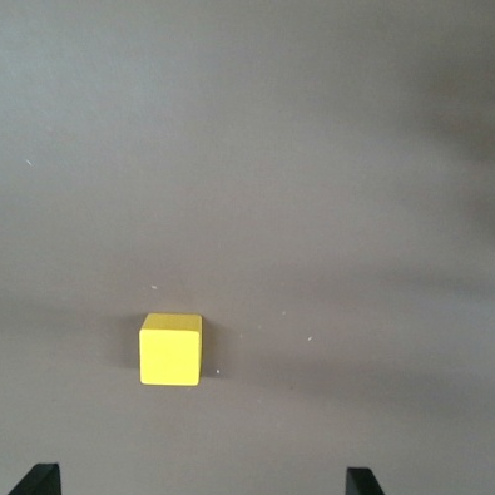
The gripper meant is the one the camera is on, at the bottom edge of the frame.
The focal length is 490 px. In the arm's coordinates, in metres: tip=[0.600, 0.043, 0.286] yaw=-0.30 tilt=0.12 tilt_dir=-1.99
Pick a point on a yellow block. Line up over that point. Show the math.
Yellow block: at (171, 337)
Going straight down, the gripper lands at: (229, 293)
Gap right in the picture ≈ -0.048 m
Gap up in the picture ≈ -0.026 m
Picture right, in the arm's axes = (cos(yaw), sin(yaw)) = (cos(-0.30), sin(-0.30)) = (0.955, -0.296)
Picture up, in the arm's axes = (-sin(yaw), cos(yaw)) = (0.296, 0.955)
Move = gap right × picture right + gap up × picture up = -0.048 × (0.955, -0.296) + (-0.026) × (0.296, 0.955) = (-0.054, -0.011) m
Goal = tip + move = (0.600, 0.043) + (-0.054, -0.011) = (0.546, 0.032) m
Distance to move = √((-0.054)² + (-0.011)²) = 0.055 m
Lined up before the move (within 0.02 m)? 0.055 ≥ 0.02, so no
